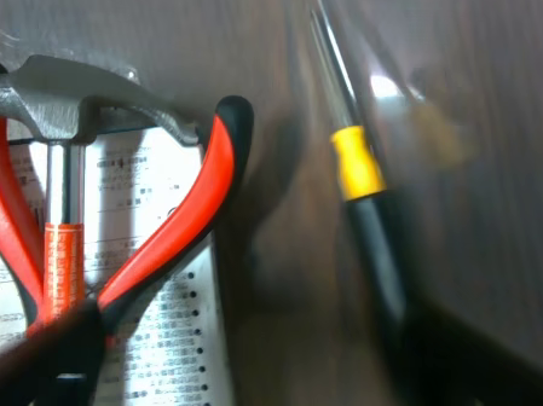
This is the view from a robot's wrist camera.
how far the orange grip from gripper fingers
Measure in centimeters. approximately 5.0 centimeters
